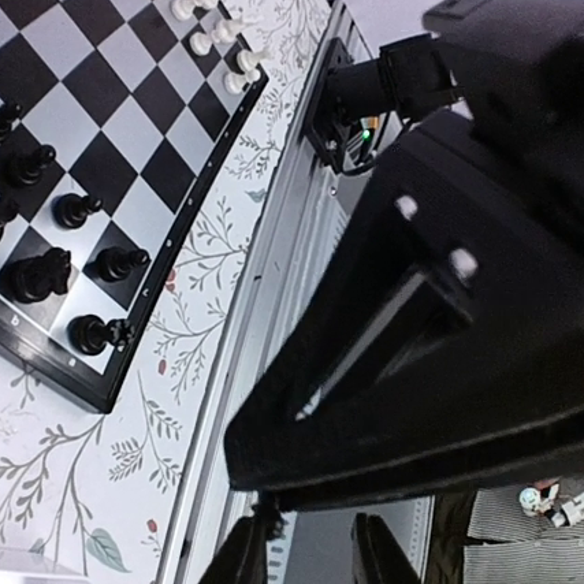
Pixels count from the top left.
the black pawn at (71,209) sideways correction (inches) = left by 3.9
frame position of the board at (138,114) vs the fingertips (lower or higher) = higher
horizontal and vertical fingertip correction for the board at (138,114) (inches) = left by 3.6 and up by 3.1
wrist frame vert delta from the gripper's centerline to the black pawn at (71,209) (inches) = up by 1.8
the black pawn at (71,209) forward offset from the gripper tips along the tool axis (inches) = 4.4
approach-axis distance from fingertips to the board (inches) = 7.0
